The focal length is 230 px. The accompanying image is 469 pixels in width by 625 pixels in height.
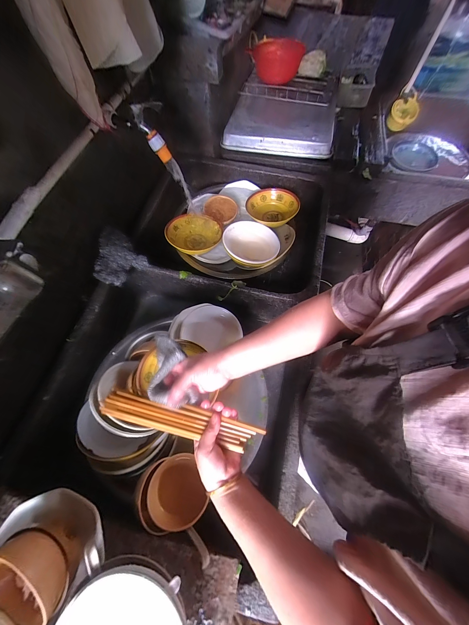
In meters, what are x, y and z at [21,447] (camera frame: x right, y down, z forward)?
(-0.438, 0.278, 0.481)

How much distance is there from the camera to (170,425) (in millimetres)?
370

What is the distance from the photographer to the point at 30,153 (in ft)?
1.480

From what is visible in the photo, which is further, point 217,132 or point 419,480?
point 217,132

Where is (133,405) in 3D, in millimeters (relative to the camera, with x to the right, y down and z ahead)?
(-165, 151, 380)

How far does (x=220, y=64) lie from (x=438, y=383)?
896 millimetres

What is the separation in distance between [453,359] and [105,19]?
68.0cm

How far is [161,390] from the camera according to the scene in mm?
381

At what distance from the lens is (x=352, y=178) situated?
816mm

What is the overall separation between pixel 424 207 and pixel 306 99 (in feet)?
1.997

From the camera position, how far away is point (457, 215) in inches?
7.57

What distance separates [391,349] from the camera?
21.5 cm

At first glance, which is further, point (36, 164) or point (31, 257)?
point (36, 164)

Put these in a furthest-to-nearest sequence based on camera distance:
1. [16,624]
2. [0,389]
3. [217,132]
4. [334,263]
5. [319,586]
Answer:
[334,263], [217,132], [0,389], [16,624], [319,586]

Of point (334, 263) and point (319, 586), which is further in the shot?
point (334, 263)

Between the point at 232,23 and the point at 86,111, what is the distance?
496mm

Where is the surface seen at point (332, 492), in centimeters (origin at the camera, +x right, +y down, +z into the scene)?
(11.8, 21.6, 28.0)

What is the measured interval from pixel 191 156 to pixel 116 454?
0.942 m

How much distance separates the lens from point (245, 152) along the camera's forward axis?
2.766 ft

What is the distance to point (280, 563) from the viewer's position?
26.5cm

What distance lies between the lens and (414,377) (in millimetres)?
203

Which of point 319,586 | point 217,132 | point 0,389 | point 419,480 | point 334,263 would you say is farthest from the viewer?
point 334,263

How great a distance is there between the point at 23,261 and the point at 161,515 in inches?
18.49
